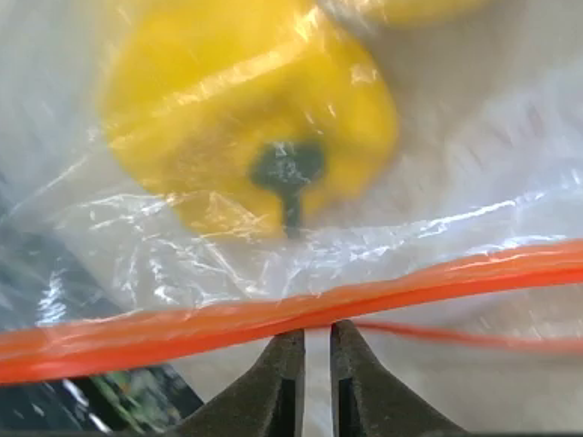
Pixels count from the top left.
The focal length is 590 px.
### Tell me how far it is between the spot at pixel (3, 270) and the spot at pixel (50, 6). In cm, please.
The distance separating the spot at pixel (3, 270) and the spot at pixel (50, 6) is roughly 12.1 centimetres.

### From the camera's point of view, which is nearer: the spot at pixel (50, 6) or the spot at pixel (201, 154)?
Of the spot at pixel (201, 154) and the spot at pixel (50, 6), the one nearer the lens is the spot at pixel (201, 154).

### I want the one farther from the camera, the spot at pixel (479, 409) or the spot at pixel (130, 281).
Between the spot at pixel (130, 281) and the spot at pixel (479, 409), the one that lies farther from the camera is the spot at pixel (130, 281).

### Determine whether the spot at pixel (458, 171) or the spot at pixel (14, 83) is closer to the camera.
In this photo, of the spot at pixel (458, 171) and the spot at pixel (14, 83), the one closer to the camera is the spot at pixel (458, 171).

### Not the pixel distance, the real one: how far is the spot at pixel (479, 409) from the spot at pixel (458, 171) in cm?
A string stretched from the spot at pixel (479, 409) to the spot at pixel (458, 171) would measure 6.9 centimetres.

